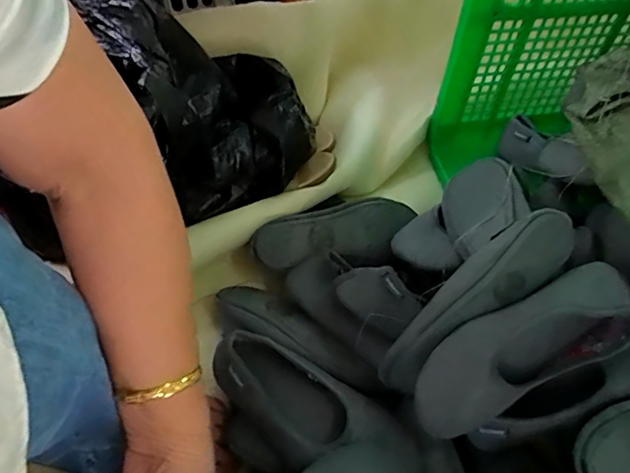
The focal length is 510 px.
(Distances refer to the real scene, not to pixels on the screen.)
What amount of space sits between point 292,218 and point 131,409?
1.143 feet

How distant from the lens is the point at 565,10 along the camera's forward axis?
634 mm

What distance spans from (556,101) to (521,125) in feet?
0.274

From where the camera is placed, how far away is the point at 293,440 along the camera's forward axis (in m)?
0.491

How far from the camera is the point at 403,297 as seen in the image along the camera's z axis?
1.849ft

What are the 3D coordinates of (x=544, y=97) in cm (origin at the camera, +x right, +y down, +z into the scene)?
(35.3, -21.3, 77.2)

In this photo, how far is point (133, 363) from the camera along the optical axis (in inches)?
13.64

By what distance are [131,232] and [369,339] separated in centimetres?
31.8

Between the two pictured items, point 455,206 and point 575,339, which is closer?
point 575,339

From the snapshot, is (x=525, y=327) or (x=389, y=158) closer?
(x=525, y=327)

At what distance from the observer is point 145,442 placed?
361mm

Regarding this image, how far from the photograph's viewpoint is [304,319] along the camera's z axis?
61.1 cm

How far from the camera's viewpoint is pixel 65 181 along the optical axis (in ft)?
1.003

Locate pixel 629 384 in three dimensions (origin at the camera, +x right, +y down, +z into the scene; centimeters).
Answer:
(29.0, 13.6, 46.0)

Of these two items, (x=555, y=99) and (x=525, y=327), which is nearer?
(x=525, y=327)

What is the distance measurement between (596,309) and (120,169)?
0.410m

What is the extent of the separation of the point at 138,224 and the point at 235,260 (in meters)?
0.374

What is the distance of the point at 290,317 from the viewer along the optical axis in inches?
24.07

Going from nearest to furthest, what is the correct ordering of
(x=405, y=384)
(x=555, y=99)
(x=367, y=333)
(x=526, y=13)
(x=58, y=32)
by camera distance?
(x=58, y=32) < (x=405, y=384) < (x=367, y=333) < (x=526, y=13) < (x=555, y=99)

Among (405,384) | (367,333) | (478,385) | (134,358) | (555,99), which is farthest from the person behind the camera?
(555,99)

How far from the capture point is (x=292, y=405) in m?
0.512

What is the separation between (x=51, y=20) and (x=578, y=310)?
449 millimetres

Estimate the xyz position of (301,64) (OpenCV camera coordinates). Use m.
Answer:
(-0.021, -0.266, 0.788)
